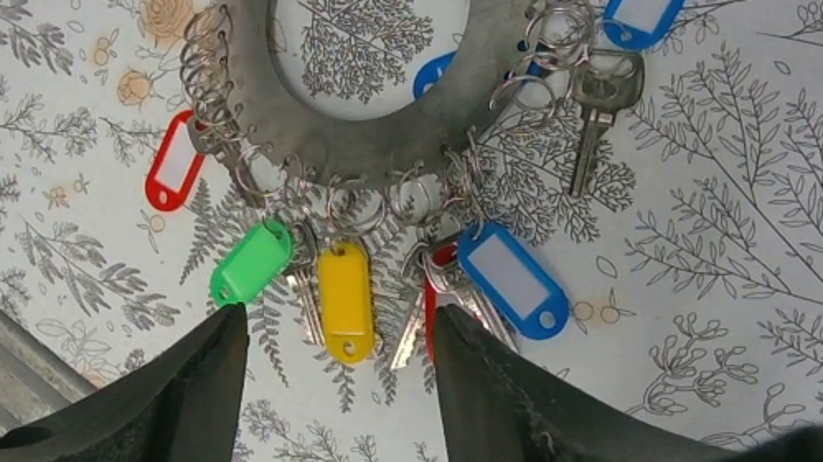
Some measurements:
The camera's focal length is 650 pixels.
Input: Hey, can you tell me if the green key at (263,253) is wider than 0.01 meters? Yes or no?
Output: Yes
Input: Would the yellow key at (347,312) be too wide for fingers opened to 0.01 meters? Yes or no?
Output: Yes
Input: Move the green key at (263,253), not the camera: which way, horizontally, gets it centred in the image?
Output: Right
